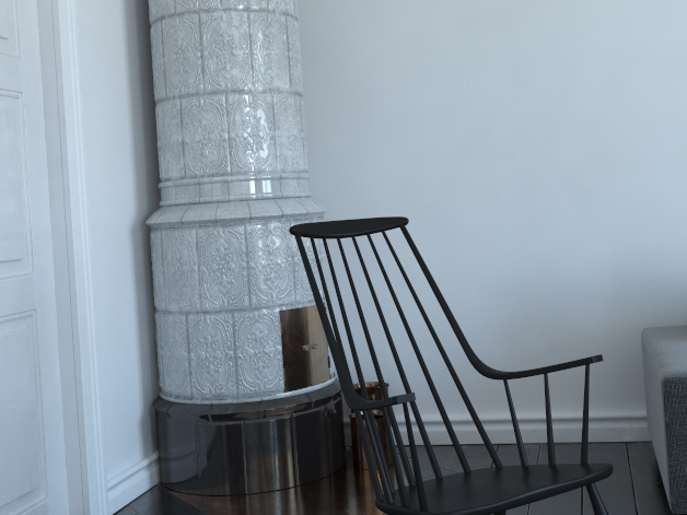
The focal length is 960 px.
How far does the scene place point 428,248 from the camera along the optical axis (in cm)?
412

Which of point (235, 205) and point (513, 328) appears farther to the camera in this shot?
point (513, 328)

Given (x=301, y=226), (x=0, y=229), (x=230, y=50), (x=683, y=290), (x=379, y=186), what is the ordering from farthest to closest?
(x=379, y=186), (x=683, y=290), (x=230, y=50), (x=0, y=229), (x=301, y=226)

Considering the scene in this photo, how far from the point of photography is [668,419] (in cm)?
282

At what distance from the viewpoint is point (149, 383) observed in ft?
12.8

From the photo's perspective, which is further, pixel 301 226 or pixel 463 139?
pixel 463 139

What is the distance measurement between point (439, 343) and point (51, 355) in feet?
4.65

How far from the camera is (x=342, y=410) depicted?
4.01 m

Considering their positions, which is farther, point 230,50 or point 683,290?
point 683,290

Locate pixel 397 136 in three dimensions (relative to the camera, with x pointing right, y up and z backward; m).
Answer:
(0.23, 0.52, -4.12)

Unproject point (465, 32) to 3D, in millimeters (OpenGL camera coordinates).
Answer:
(518, 957, -4019)

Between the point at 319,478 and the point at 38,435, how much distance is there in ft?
3.54

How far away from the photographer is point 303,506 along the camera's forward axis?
3.45 metres

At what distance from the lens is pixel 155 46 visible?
12.4ft

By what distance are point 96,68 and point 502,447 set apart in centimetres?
221

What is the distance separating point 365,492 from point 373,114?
1.58m

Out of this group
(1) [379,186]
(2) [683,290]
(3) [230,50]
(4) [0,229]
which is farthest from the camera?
(1) [379,186]

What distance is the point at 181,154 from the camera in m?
3.72

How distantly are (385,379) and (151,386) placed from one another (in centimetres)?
99

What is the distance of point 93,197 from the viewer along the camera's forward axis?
3533 mm

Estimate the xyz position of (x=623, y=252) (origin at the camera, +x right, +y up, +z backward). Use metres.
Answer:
(1.15, 0.02, -3.93)

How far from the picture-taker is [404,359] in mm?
4184

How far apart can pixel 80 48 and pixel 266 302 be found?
115 centimetres
